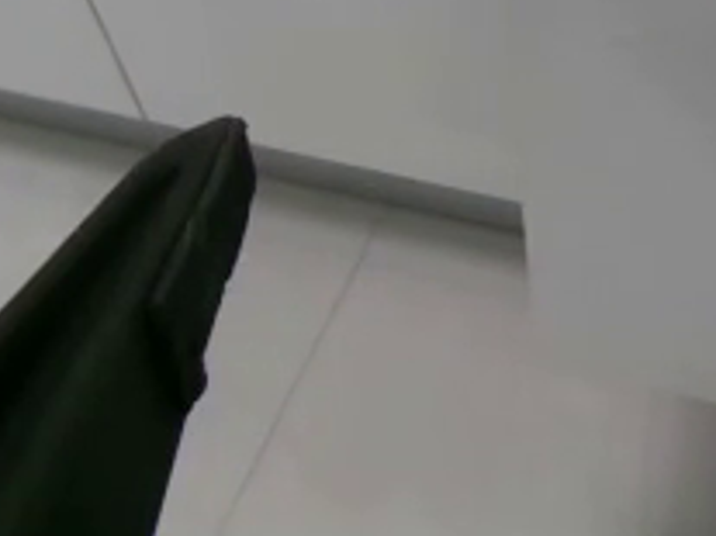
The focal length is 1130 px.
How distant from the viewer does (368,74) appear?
0.713m

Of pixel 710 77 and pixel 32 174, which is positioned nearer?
pixel 710 77

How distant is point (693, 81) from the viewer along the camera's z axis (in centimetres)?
29.0

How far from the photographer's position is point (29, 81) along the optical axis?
878 mm

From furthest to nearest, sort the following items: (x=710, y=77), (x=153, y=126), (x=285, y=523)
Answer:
1. (x=153, y=126)
2. (x=285, y=523)
3. (x=710, y=77)

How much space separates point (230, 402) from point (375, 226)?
0.165 metres

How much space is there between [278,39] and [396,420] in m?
0.257

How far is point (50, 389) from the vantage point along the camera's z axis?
3.85 inches

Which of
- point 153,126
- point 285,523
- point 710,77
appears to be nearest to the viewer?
point 710,77

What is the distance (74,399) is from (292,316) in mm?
742

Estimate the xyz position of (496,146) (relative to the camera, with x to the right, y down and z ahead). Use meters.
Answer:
(0.088, -0.075, 0.718)

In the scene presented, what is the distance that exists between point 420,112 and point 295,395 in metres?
0.214

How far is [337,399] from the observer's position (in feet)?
2.592

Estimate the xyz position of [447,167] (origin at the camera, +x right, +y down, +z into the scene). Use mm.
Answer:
(61, -65, 751)

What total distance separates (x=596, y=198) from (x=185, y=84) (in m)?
0.502

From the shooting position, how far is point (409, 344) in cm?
80.3

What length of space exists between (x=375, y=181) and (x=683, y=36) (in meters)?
0.579

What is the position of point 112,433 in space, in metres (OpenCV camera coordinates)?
(-0.019, 0.014, 0.100)

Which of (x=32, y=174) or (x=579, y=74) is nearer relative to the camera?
(x=579, y=74)

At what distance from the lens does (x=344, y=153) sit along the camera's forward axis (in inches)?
30.95

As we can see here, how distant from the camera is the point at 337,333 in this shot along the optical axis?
819 millimetres

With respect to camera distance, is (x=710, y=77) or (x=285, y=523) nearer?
(x=710, y=77)

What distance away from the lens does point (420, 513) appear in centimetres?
73.1
